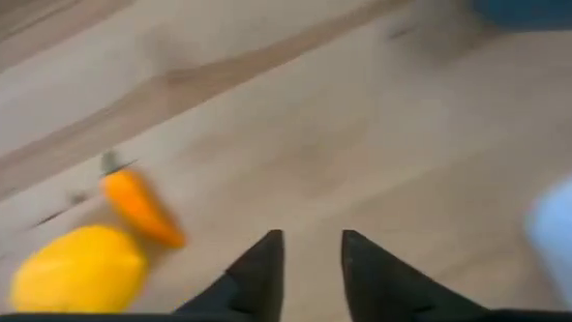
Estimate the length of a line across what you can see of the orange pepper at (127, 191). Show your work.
Actual size ≈ 6.1 cm
Endpoints: (102, 158), (166, 244)
Apparent size = sqrt((166 - 102)^2 + (244 - 158)^2) = 107 px
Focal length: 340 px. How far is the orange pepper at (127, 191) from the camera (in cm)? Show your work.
Distance = focal length * actual size / apparent size = 340 * 6.1 / 107 = 19.4 cm
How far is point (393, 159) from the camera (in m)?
0.19
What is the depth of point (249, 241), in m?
0.20
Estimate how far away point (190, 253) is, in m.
0.20
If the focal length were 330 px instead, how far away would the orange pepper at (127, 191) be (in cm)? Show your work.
Distance = focal length * actual size / apparent size = 330 * 6.1 / 107 = 18.8 cm
